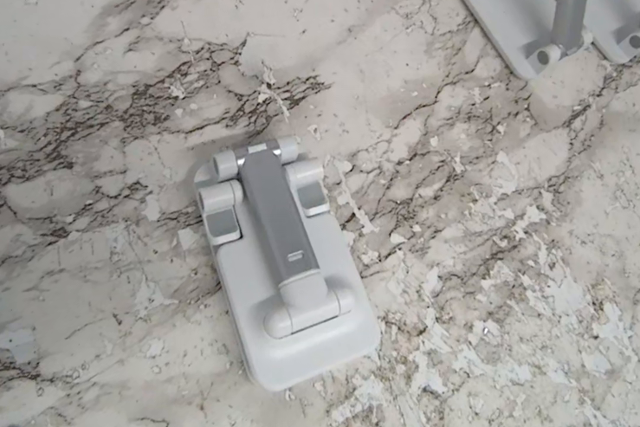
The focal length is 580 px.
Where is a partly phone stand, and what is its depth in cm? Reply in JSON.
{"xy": [306, 322], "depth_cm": 26.5}
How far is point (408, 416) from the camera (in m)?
0.291
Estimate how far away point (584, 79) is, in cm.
40.6
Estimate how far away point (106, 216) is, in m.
0.294
